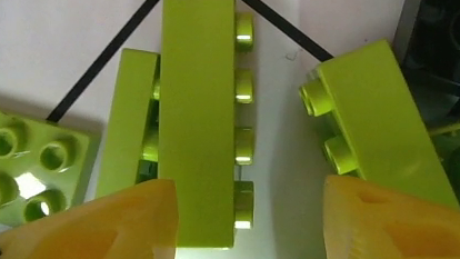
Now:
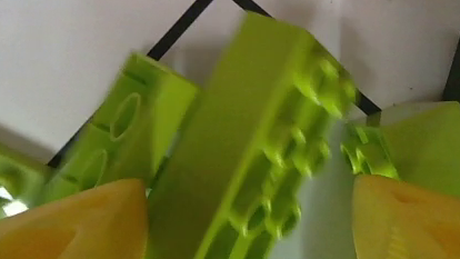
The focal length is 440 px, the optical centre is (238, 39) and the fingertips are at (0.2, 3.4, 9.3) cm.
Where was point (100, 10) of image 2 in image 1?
out of view
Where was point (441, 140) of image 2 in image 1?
[375, 79]
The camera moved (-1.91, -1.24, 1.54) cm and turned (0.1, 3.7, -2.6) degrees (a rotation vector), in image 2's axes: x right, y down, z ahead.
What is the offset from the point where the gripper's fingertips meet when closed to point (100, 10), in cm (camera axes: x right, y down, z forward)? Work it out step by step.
Same point in image 1: out of view, so can't triangulate
Depth by eye ≈ 13.1 cm
Right of the camera = (x − centre x) × depth / focal length = (100 − 238) × 13.1 / 440 = -4.1 cm
Down from the camera = (y − centre y) × depth / focal length = (10 − 39) × 13.1 / 440 = -0.9 cm
From the fingertips = (right, down, depth) − fingertips = (-4.1, -0.9, 13.1) − (0.2, 3.4, 9.3) = (-4.3, -4.3, 3.8) cm
Between the fingers? no
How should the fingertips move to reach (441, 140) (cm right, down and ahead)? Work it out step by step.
Same point in image 1: (375, 79)
Lens distortion: small
Without the rotation = (375, 79) rotated by (-0.1, -3.7, 2.6) degrees = (343, 84)
Shift in x = 343 − 441 = -98 px
Pixels from centre = 343 − 238 = 105 px
Depth = (focal length × move right − pixels from centre × move ahead) / shift = (440 × (-1.91) − 105 × 1.54) / (-98) = (-840.4 − 161.7) / (-98) = -1002.1 / (-98) = 10.2 cm
Right of the camera = (x − centre x) × depth / focal length = (441 − 238) × 10.2 / 440 = 4.7 cm
Down from the camera = (y − centre y) × depth / focal length = (140 − 39) × 10.2 / 440 = 2.3 cm
From the fingertips = (right, down, depth) − fingertips = (4.7, 2.3, 10.2) − (0.2, 3.4, 9.3) = (4.5, -1.1, 0.9) cm
Between the fingers? maybe
